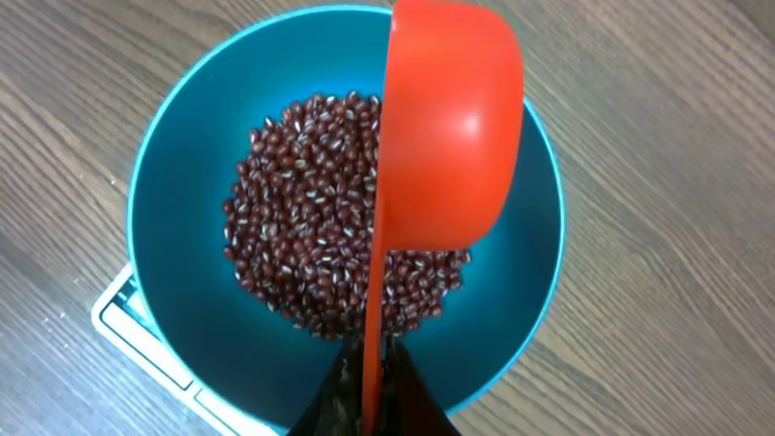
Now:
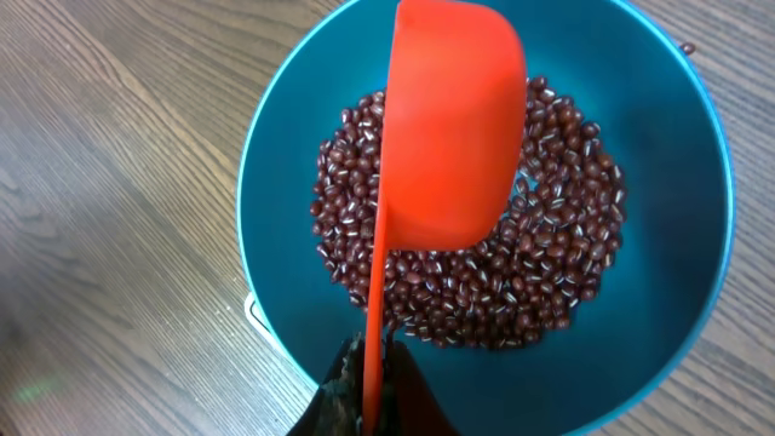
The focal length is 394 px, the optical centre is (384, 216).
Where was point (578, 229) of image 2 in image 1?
hidden
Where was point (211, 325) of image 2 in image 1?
[33, 336]
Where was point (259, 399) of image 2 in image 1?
[100, 418]
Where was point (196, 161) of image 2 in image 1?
[25, 134]
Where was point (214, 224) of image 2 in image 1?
[49, 213]
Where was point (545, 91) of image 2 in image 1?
hidden
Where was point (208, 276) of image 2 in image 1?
[34, 276]
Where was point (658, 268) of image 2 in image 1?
[510, 267]
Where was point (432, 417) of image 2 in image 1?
on the gripper
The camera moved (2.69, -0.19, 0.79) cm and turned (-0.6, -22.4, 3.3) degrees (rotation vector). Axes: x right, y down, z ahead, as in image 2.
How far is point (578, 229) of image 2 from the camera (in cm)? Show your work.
Match in image 1: hidden, so can't triangulate
Estimated depth ≈ 16.1 cm
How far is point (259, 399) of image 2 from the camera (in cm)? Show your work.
Match in image 1: (100, 418)
Lens distortion: small
Without the rotation = (100, 418) rotated by (0.6, 22.4, -3.3) degrees = (300, 390)
Parallax in x = 300 − 259 = 41 px
Pixels from centre = 300 − 384 = -84 px
Depth = (focal length × move right − pixels from centre × move ahead) / parallax = (394 × 2.69 − (-84) × 0.79) / 41 = (1059.86 − (-66.36)) / 41 = 1126.22 / 41 = 27.5 cm
